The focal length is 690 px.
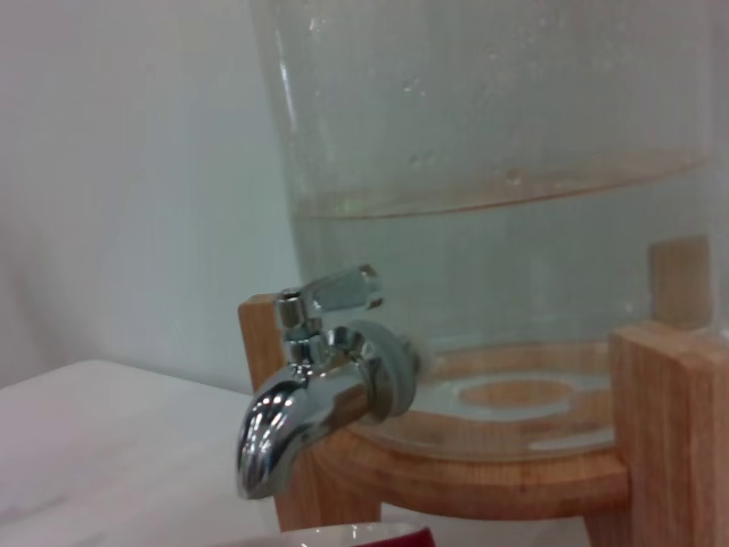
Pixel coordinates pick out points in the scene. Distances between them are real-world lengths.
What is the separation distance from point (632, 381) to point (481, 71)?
94mm

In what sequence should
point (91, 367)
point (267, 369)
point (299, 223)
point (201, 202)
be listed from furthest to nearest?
point (91, 367)
point (201, 202)
point (267, 369)
point (299, 223)

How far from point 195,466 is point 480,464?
312 millimetres

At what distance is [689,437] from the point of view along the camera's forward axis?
17.3 centimetres

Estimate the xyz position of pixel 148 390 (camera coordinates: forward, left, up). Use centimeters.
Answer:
(64.2, 20.7, -10.5)

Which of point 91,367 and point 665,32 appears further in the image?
point 91,367

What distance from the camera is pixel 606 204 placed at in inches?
7.88

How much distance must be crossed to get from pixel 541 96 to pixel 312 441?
0.384ft

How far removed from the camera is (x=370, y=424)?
22.3 cm

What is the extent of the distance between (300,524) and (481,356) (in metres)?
0.139

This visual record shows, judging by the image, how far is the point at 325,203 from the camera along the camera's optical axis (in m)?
0.222

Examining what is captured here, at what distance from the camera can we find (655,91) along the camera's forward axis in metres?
0.200

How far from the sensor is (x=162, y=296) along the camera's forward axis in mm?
631

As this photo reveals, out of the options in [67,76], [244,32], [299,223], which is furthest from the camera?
[67,76]

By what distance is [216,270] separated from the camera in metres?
0.565

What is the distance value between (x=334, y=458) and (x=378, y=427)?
0.82 inches

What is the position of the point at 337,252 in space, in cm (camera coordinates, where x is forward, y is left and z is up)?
(21.9, 1.1, 0.8)

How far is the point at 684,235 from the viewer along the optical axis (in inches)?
8.45

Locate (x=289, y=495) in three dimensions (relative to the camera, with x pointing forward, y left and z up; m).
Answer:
(0.302, 0.036, -0.095)

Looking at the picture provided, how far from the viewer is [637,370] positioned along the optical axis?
18.6cm

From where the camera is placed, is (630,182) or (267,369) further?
(267,369)

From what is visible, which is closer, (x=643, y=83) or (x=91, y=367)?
(x=643, y=83)

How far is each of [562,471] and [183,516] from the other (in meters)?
0.279
